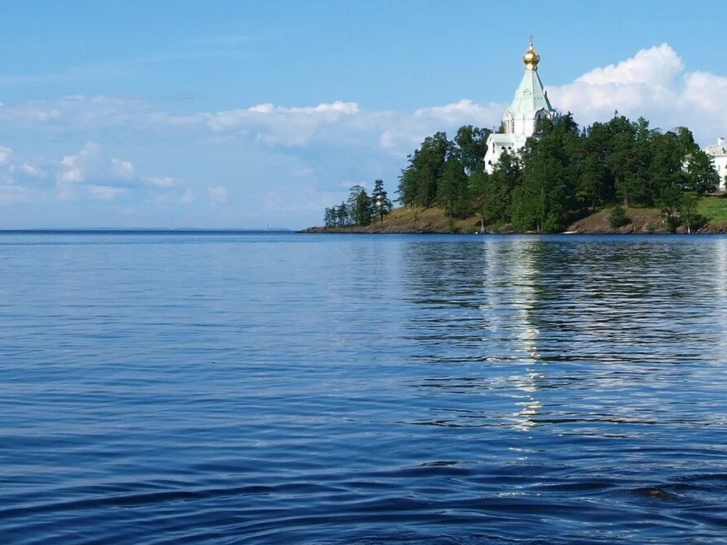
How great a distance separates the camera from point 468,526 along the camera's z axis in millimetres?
13386

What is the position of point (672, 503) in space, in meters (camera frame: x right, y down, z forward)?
(3.89, 2.92, 14.26)

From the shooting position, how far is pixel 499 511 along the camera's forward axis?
14.1m

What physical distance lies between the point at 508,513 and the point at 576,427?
6110mm

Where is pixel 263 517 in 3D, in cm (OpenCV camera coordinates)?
(-112, 287, 1410)

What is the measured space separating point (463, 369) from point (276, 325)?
46.4 feet

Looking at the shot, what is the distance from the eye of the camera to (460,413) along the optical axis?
2156 centimetres

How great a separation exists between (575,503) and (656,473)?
2168 mm

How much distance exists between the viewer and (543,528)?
13233mm

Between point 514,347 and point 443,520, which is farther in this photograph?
point 514,347

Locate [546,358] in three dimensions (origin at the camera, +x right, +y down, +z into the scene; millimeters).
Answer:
(4846, 2285, 30042)

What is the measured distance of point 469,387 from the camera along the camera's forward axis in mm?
24999

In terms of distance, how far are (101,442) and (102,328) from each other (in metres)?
20.9

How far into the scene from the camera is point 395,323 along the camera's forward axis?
41567mm

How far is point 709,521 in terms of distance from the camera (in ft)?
43.8

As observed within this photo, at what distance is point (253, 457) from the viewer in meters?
17.7

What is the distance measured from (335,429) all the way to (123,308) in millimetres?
30477

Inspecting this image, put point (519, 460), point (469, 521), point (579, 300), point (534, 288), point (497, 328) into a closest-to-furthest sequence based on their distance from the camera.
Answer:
point (469, 521) → point (519, 460) → point (497, 328) → point (579, 300) → point (534, 288)

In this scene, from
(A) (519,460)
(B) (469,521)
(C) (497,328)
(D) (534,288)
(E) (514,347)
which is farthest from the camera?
(D) (534,288)

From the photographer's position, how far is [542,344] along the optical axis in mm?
33487

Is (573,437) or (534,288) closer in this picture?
(573,437)

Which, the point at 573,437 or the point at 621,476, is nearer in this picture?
the point at 621,476

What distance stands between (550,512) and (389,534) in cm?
213
